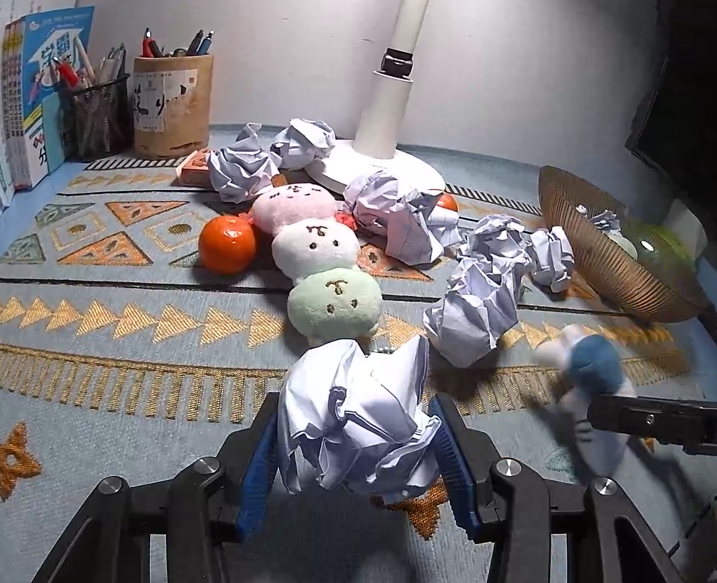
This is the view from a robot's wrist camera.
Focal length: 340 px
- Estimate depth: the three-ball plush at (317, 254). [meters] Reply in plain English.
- Looking through the camera, the three-ball plush at (317, 254) is about 0.180 m away.
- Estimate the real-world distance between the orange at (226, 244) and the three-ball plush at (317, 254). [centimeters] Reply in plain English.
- The vector from the orange at (226, 244) to the three-ball plush at (317, 254) has a length of 5.7 cm.
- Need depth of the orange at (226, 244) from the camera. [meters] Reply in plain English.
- Relative to the camera, the orange at (226, 244) sits at a depth of 0.189 m.
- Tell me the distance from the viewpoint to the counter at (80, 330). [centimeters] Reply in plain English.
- The counter at (80, 330) appears at a camera distance of 14.8 cm.
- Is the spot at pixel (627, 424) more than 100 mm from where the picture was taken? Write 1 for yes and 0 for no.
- 1
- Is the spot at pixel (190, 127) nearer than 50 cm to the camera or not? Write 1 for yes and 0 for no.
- 1
